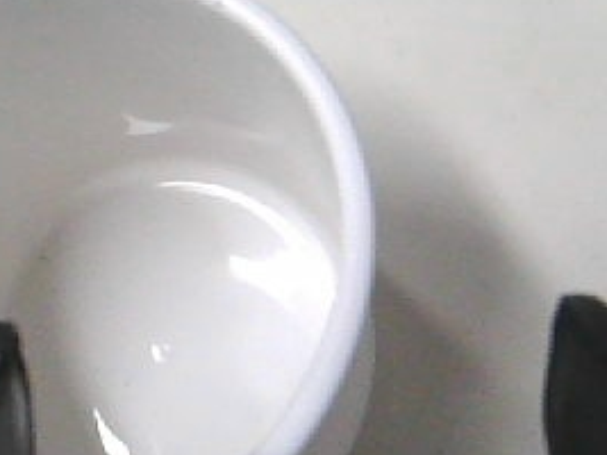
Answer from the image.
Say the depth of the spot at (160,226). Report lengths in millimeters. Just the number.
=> 250
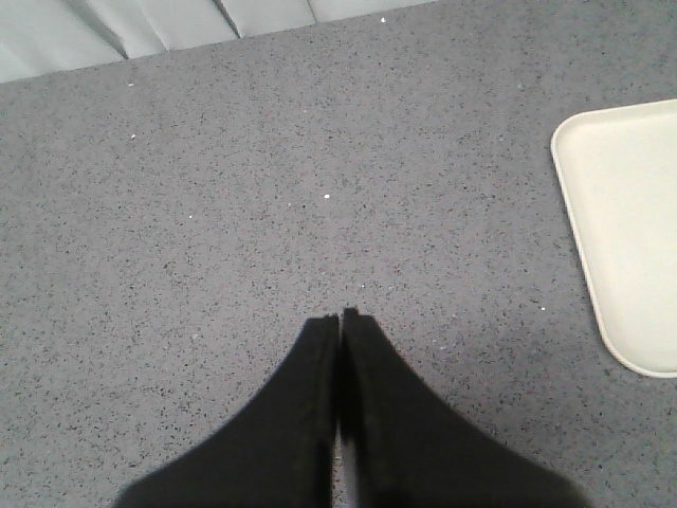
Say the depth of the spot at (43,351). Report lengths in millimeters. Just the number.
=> 461
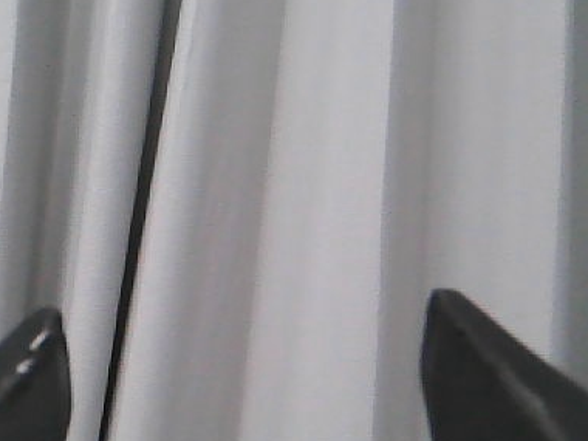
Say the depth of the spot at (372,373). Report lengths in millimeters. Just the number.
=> 673
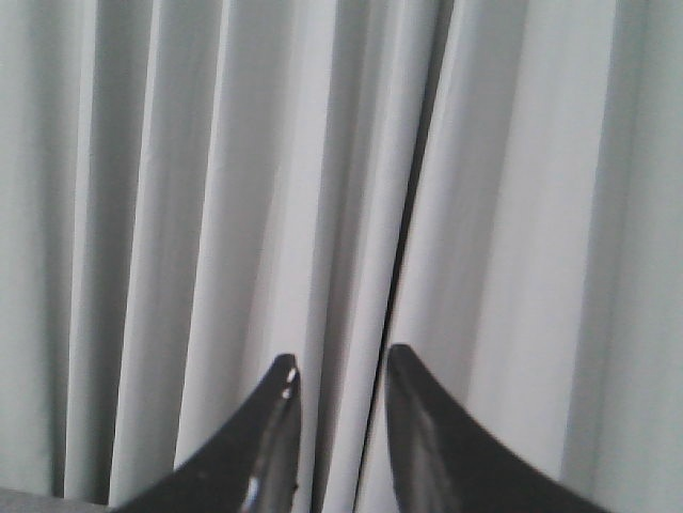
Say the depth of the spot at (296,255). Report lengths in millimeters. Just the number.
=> 662
